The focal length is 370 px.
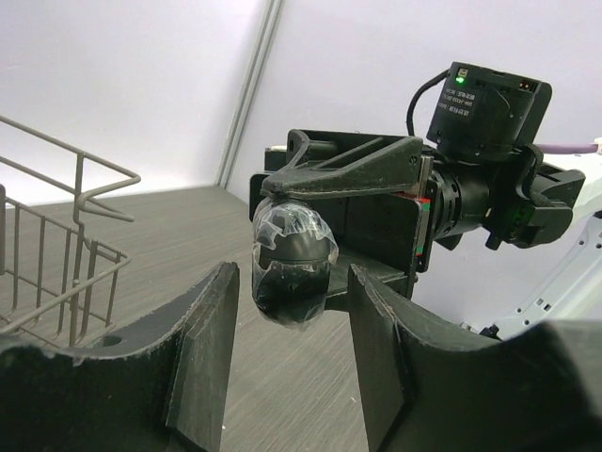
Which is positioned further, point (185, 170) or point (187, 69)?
point (185, 170)

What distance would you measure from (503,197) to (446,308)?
1.991 ft

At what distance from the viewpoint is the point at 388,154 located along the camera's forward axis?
0.523 feet

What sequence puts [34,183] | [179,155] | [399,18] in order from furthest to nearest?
1. [179,155]
2. [399,18]
3. [34,183]

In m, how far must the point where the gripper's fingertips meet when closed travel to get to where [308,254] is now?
0.043

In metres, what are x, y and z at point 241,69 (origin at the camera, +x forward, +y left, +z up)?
(0.915, 0.151, 0.395)

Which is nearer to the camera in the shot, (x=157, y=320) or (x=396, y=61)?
(x=157, y=320)

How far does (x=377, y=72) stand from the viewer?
31.38 inches

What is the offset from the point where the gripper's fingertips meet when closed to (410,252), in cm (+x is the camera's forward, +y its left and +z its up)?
(3.5, -5.7, 0.6)

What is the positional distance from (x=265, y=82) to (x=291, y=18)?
0.522 ft

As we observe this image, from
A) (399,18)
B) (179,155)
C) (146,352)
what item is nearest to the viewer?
(146,352)

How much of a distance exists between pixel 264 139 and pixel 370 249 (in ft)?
2.680

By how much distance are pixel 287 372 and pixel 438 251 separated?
461 millimetres

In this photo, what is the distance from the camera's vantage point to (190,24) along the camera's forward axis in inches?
29.11

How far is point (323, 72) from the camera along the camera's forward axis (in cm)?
86.0

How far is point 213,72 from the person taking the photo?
84.9cm

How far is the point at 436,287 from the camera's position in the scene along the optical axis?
81.4 cm

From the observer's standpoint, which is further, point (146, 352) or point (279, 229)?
point (279, 229)

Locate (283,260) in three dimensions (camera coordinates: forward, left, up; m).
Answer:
(0.107, 0.005, -0.009)

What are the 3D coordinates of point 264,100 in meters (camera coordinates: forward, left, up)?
(0.953, 0.096, 0.330)

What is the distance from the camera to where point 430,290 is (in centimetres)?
82.3

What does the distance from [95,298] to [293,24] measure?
0.744 m

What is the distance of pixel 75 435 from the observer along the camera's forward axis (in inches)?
1.84

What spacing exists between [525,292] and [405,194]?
26.98 inches

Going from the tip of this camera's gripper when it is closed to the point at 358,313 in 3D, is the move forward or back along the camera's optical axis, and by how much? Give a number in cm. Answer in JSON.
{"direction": "back", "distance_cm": 2.9}

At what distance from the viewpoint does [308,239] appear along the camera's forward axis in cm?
10.8

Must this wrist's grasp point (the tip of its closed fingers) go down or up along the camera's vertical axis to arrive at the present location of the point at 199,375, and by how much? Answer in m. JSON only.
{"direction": "down", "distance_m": 0.018}
